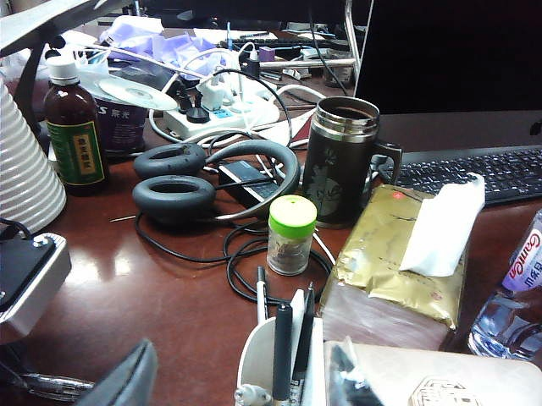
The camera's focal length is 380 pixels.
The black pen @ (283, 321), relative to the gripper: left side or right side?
right
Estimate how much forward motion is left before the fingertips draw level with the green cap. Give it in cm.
28
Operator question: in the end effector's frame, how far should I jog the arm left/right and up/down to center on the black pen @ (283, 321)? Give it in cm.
1 right, 10 down
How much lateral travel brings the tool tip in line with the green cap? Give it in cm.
2 right
